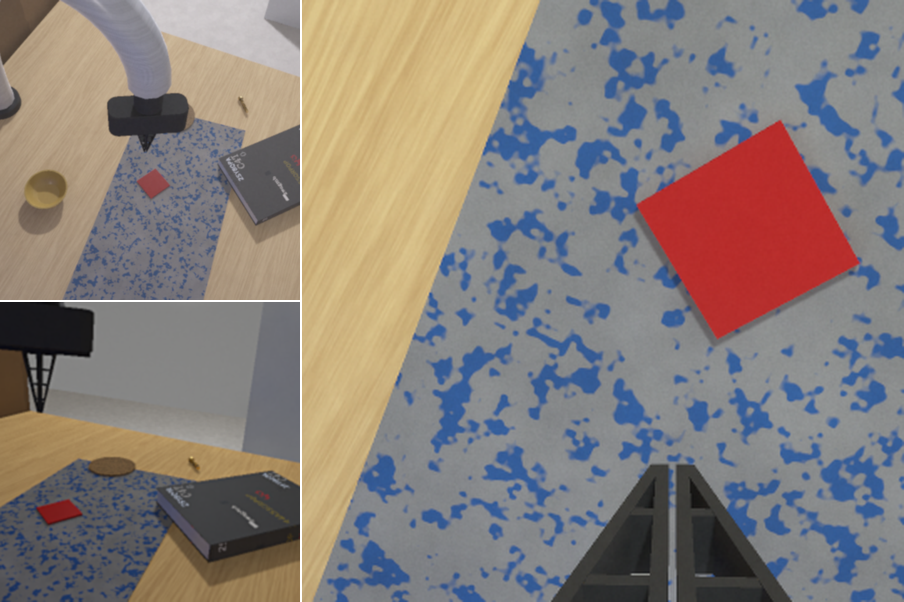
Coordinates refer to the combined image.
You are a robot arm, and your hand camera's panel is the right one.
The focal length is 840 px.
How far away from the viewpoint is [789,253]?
263 mm

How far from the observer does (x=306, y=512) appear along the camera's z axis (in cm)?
31.9

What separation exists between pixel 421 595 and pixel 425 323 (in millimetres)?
110

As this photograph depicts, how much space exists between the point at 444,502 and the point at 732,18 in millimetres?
195

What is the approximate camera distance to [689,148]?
26.1cm

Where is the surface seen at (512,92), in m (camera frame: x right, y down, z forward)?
(-0.028, -0.065, 0.263)

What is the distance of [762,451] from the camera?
28.6cm

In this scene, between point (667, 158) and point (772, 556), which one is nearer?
point (667, 158)

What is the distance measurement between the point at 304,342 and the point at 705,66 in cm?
16.8

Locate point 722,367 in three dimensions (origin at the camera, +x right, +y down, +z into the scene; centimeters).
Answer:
(4.0, 2.2, 28.0)

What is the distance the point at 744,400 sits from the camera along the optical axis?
0.925ft

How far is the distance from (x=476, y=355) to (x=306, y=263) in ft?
0.22

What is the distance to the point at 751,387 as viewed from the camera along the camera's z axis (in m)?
0.28

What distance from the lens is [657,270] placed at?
27.3 centimetres

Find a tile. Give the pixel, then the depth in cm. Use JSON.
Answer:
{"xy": [749, 231], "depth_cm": 26.2}

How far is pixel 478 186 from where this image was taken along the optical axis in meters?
0.27

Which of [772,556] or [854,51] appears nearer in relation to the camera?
[854,51]
